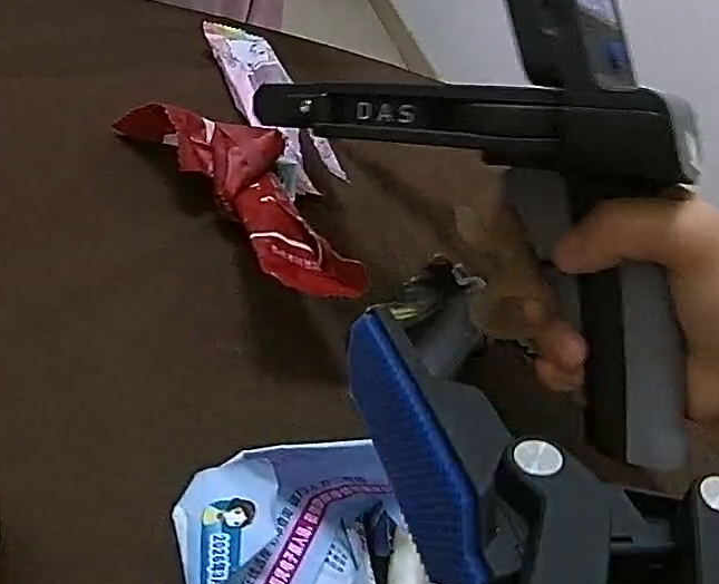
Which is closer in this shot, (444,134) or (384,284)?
(444,134)

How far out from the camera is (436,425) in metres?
0.091

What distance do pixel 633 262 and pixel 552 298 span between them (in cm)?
3.4

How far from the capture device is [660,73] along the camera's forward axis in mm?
988

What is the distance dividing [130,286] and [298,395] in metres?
0.066

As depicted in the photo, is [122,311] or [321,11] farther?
[321,11]

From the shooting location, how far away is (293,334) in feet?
0.797

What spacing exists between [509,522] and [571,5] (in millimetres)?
170

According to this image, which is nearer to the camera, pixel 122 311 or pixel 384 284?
pixel 122 311

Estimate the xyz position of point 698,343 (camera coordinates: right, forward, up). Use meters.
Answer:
(0.119, 0.216, -0.023)

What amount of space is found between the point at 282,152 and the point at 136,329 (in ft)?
0.326

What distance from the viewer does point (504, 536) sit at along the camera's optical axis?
7.7 centimetres

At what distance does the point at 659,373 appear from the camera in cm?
22.2

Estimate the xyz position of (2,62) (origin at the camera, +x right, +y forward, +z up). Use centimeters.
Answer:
(-14.8, 24.7, 9.5)

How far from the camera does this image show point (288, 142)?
0.283m

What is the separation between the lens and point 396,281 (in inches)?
11.72

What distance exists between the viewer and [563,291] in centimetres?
23.6
